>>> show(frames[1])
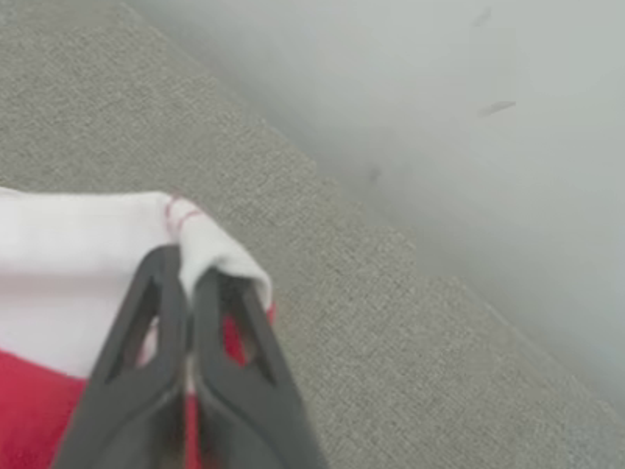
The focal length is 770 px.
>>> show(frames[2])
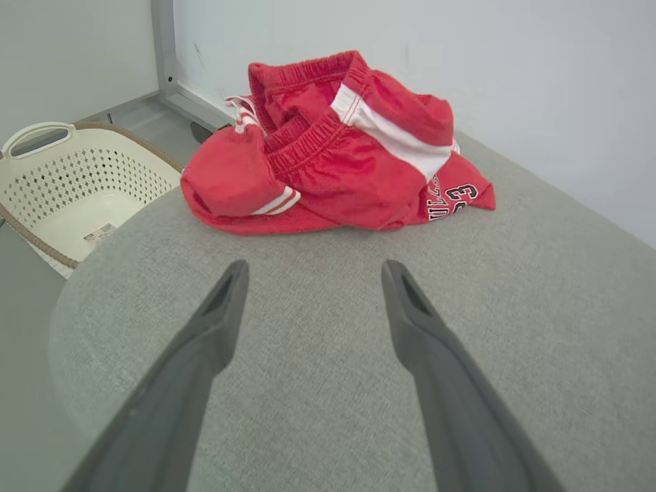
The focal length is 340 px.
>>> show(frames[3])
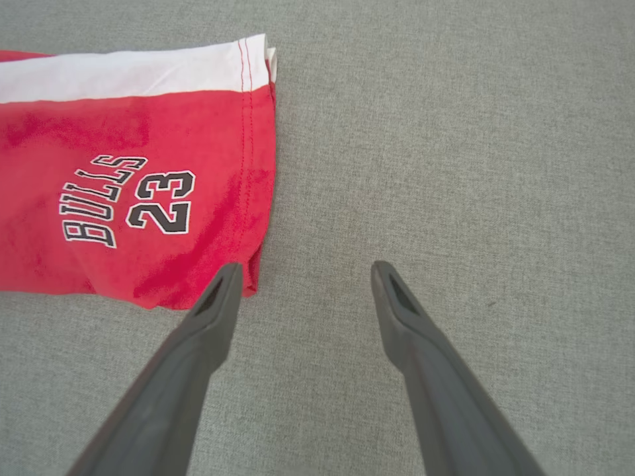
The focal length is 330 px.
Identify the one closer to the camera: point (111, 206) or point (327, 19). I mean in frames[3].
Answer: Looks like point (111, 206).
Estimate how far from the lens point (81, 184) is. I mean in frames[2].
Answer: About 561mm.
